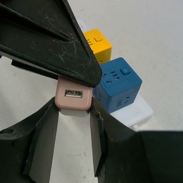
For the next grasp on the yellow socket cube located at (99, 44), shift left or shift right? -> For the yellow socket cube located at (99, 44), it's right.
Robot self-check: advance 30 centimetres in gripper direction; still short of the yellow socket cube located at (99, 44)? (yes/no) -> No.
